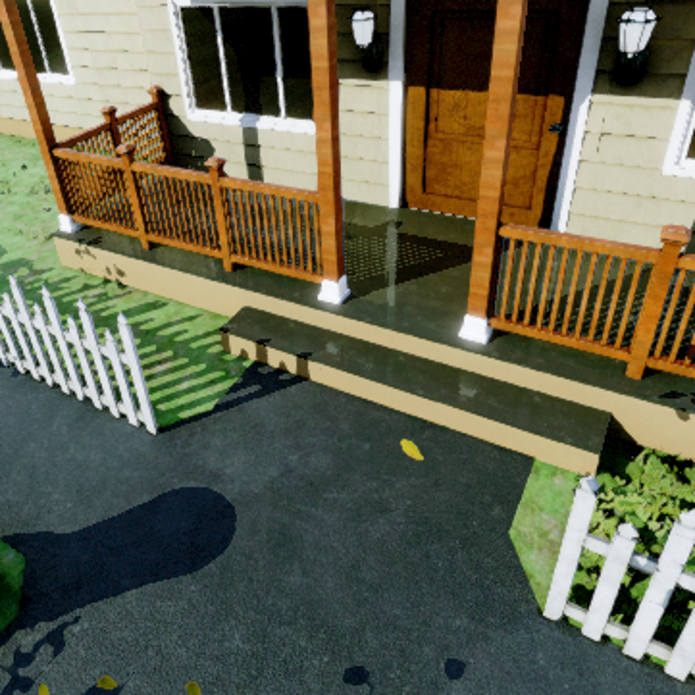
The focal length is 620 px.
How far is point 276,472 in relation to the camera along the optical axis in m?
4.42

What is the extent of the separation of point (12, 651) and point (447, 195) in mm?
5239

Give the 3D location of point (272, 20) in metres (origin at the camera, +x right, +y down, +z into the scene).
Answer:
(-0.77, -3.35, 5.97)

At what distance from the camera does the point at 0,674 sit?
10.9 ft

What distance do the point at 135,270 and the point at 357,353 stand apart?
259 cm

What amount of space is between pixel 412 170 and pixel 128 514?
4.24 m

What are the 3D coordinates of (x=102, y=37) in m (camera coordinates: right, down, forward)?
(-3.50, -4.44, 8.06)

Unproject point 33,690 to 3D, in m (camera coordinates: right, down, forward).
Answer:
(-1.70, 1.83, 3.28)

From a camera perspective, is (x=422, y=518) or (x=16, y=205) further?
(x=16, y=205)

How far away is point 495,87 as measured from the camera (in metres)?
3.66

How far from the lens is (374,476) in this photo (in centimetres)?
438

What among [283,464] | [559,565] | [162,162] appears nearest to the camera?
[559,565]

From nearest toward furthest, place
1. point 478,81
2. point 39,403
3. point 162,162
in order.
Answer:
1. point 39,403
2. point 478,81
3. point 162,162

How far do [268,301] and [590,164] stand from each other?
3001 mm

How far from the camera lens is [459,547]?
13.1ft

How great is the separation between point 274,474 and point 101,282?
10.9ft

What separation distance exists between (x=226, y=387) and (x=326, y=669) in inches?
91.2

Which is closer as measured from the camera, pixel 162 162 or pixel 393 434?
pixel 393 434

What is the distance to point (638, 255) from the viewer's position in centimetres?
394

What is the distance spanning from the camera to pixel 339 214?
4.79 m

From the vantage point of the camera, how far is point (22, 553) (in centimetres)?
388

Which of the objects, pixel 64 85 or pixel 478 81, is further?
pixel 64 85

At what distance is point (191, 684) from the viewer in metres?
3.32
